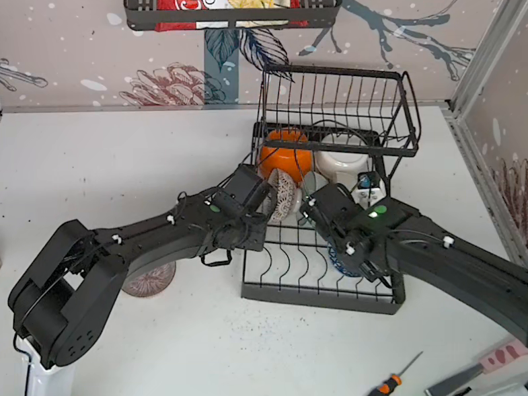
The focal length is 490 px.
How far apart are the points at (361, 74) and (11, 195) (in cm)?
77.8
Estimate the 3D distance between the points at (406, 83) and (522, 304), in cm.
52.8
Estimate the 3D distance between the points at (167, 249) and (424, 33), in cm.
85.5
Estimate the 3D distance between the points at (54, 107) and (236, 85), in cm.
46.9
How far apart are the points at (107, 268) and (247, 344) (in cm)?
46.4
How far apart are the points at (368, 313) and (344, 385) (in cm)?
13.9
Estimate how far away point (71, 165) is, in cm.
112.4
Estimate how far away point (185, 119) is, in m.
1.258
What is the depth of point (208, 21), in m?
0.908
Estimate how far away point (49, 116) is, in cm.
123.6
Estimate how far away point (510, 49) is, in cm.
109.1
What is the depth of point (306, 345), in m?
0.867
